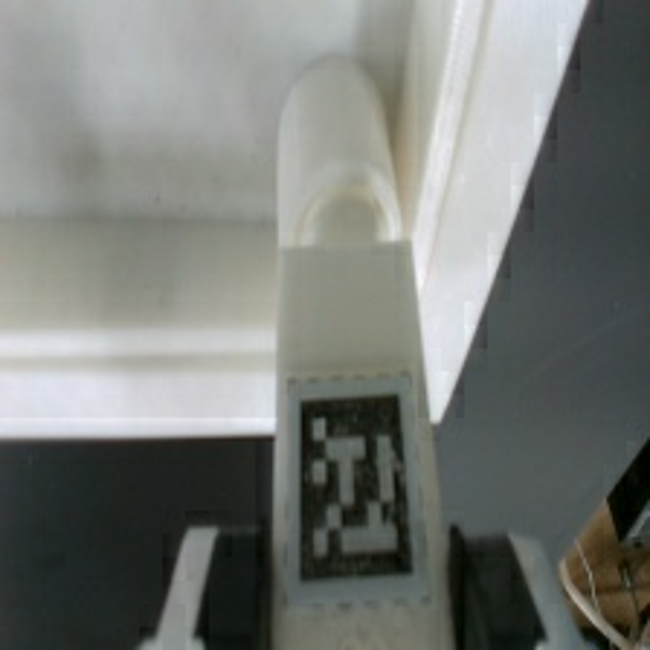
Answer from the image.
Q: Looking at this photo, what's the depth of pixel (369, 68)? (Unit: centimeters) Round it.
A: 13cm.
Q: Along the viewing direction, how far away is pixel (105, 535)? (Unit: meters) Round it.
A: I'd estimate 0.24m.
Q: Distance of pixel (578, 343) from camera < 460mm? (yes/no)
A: yes
